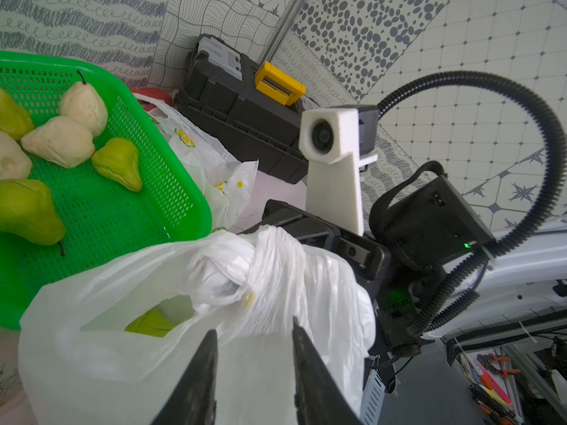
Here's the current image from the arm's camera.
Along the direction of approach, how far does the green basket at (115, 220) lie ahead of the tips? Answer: roughly 27.9 cm
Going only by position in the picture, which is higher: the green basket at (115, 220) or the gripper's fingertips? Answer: the green basket at (115, 220)
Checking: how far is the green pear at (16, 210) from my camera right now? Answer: roughly 27.8 cm
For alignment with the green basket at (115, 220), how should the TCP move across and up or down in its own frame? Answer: left by 23.0 cm / down by 10.8 cm
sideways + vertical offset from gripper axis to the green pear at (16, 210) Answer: left by 27.9 cm / down by 4.1 cm
